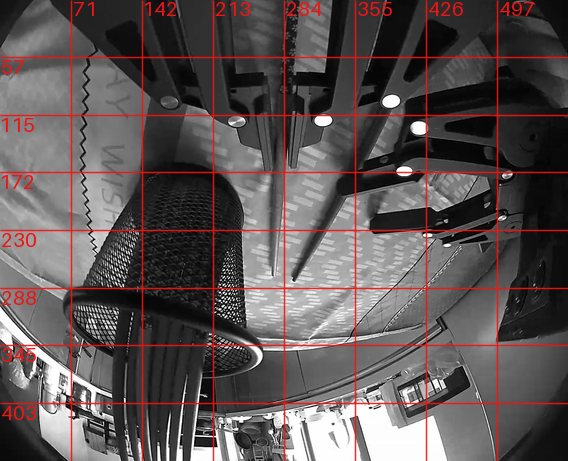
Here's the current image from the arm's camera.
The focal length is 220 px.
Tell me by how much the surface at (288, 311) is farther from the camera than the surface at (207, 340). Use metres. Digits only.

0.136

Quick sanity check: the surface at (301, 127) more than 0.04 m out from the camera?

Yes

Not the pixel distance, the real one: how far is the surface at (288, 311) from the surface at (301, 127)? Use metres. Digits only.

0.212

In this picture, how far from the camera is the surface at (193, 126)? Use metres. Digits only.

0.107

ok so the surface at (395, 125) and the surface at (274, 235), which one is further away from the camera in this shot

surface at (274, 235)

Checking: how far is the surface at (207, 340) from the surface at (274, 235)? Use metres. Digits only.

0.088

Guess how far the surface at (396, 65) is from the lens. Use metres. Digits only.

0.048

